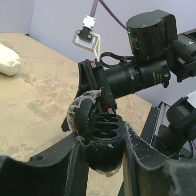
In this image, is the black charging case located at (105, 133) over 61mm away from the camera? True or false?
True.

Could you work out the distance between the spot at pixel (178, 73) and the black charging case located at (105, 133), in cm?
23.0cm.

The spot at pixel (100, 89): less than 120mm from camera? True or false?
False.

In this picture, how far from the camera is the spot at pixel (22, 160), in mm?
329mm.

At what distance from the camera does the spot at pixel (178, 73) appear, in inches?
11.4in.

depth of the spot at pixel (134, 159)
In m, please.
0.073m.

